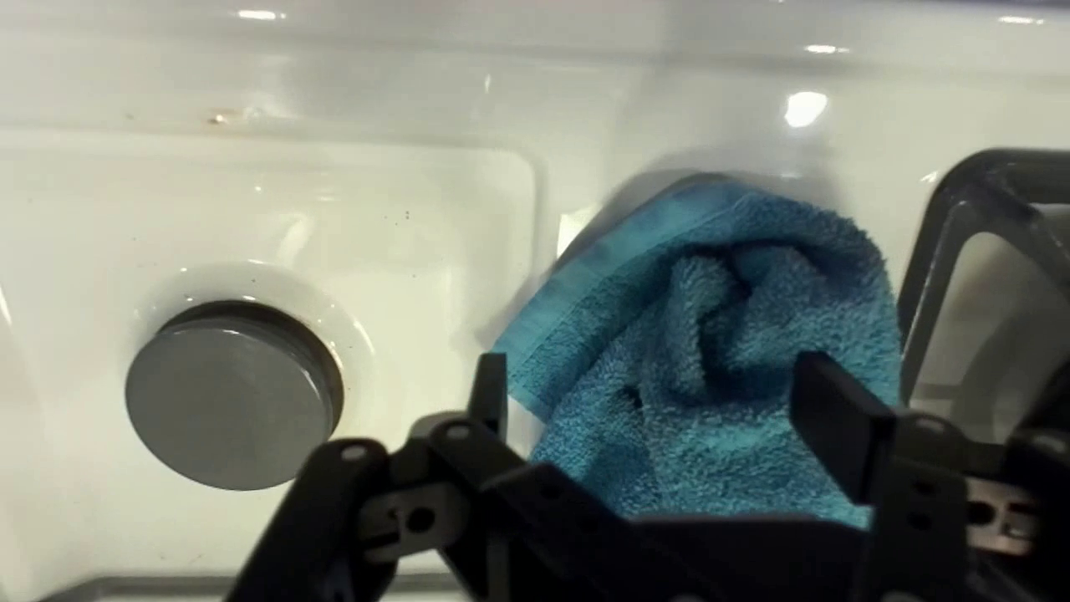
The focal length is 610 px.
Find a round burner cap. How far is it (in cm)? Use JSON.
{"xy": [231, 379], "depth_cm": 24.3}
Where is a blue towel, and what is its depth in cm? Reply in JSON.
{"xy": [733, 278], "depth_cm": 21.3}
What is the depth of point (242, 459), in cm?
25.9
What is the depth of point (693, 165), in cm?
22.4
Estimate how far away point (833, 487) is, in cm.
19.2
